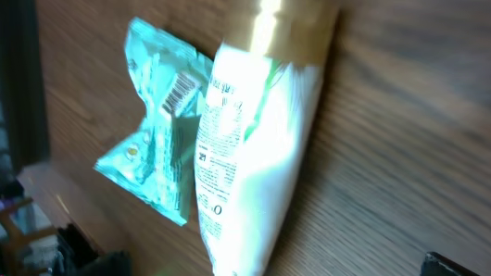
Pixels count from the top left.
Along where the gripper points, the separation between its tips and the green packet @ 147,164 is 12 centimetres.
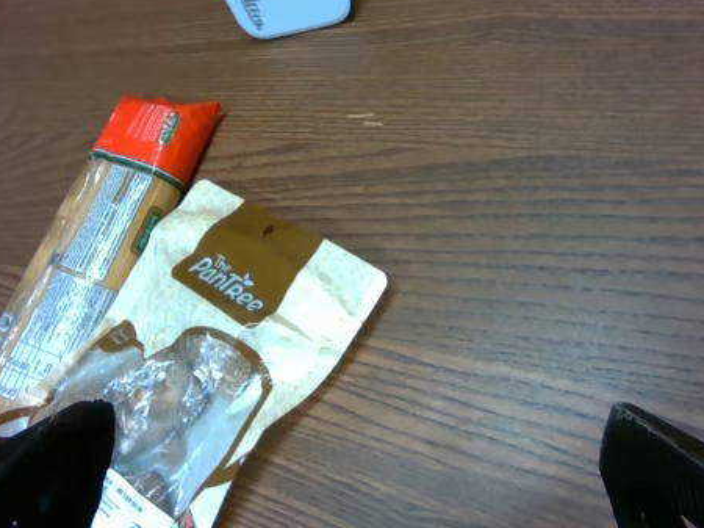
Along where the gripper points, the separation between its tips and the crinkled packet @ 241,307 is 17 centimetres.
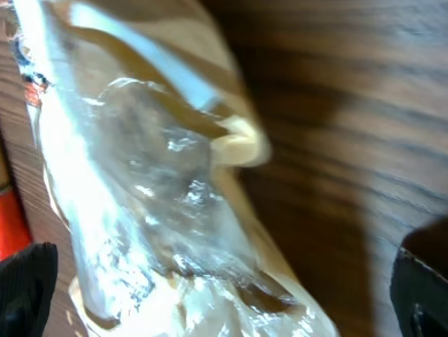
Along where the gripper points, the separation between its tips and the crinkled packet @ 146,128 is 2 centimetres.
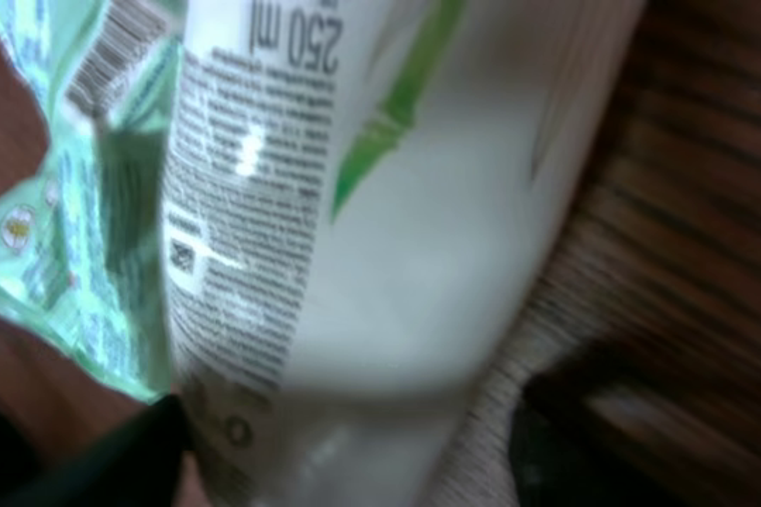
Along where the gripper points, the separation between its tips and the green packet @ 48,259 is 4 centimetres.
